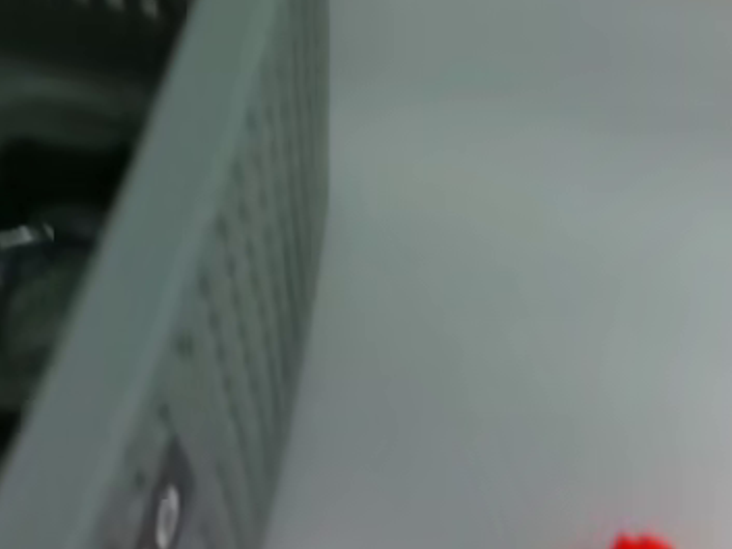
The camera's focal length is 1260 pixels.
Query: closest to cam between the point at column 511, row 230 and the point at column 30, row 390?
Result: The closer one is the point at column 30, row 390.
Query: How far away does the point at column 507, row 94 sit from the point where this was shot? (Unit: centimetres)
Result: Somewhere near 34.3 centimeters.
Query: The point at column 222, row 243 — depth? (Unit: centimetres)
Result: Looks like 18.0 centimeters.
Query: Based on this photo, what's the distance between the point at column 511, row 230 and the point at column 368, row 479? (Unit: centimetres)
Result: I'd say 7.6 centimeters.
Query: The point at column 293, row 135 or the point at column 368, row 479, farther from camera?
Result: Probably the point at column 368, row 479.
